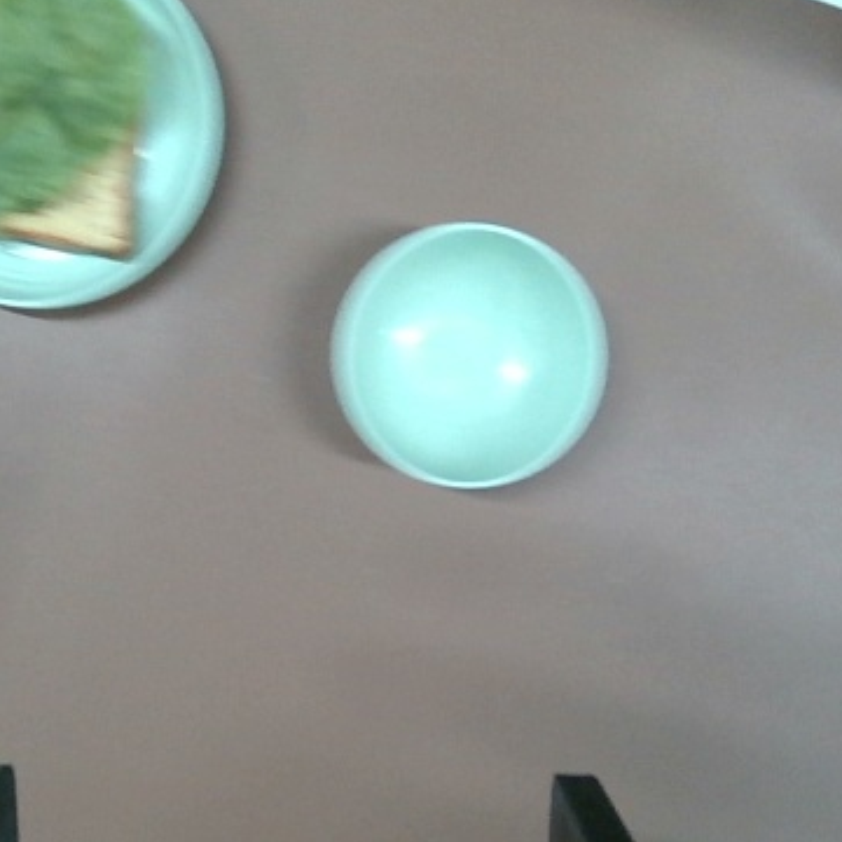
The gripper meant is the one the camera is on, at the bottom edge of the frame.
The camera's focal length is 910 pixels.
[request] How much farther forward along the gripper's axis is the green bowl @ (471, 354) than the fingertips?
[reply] Along where the gripper points, the separation between its tips and the green bowl @ (471, 354) is 35.4 centimeters.
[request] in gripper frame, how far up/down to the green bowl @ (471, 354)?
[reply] In the end effector's frame, the vertical correction needed to align with the green bowl @ (471, 354) is 10.2 centimeters up.
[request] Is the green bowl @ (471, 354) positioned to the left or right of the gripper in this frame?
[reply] To center on the green bowl @ (471, 354), the arm must translate right.
